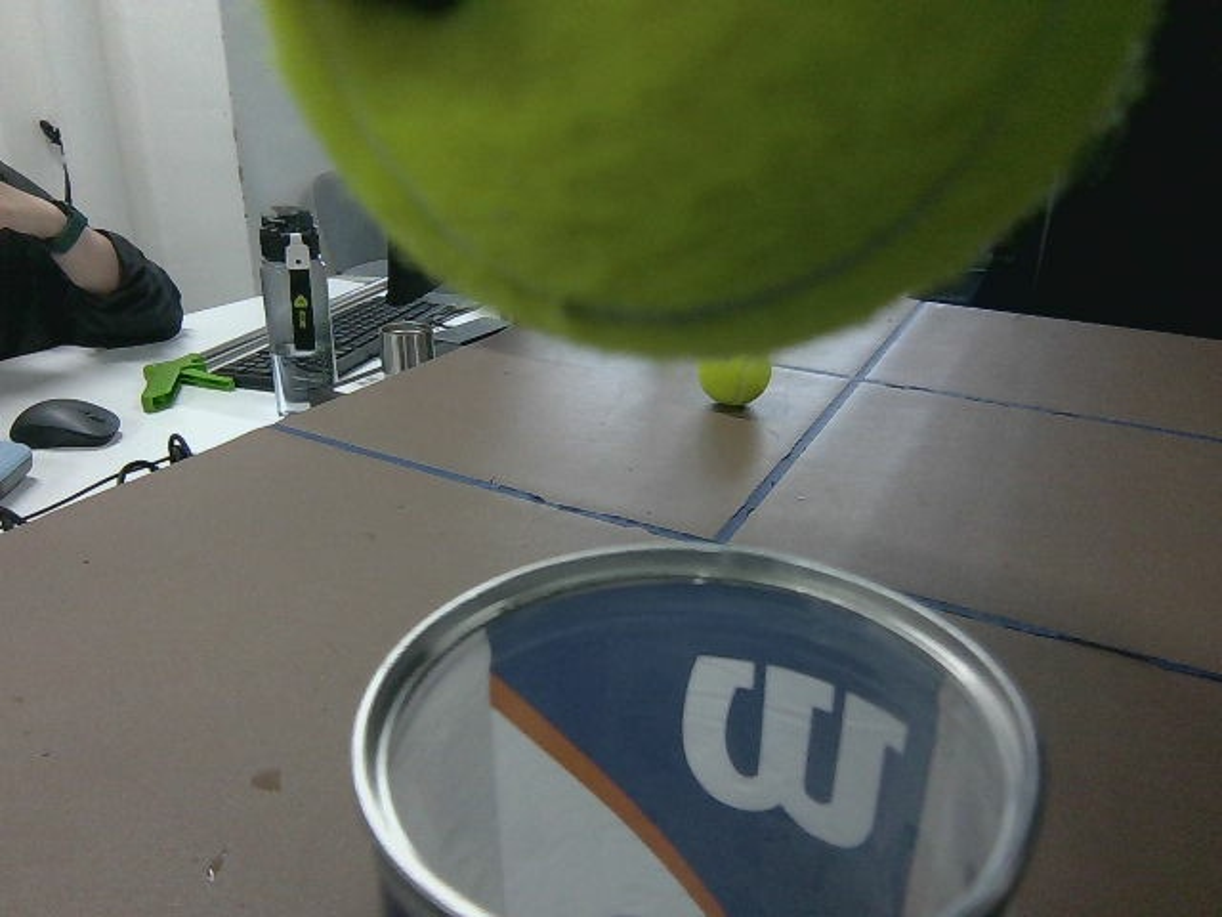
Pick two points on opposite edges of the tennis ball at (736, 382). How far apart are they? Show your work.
True size ≈ 5.9 cm
Opposite edges: (701, 382), (768, 382)
Size in the image = 768 − 701 = 67 px
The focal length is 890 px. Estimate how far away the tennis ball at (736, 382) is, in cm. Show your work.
Depth = focal length × true size ÷ size in the image = 890 × 5.9 ÷ 67 = 78.4 cm
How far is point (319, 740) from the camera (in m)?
0.40
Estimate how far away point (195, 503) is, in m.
0.61
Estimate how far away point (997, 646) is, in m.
0.48
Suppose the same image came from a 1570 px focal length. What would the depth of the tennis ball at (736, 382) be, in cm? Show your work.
Depth = focal length × true size ÷ size in the image = 1570 × 5.9 ÷ 67 = 138.3 cm
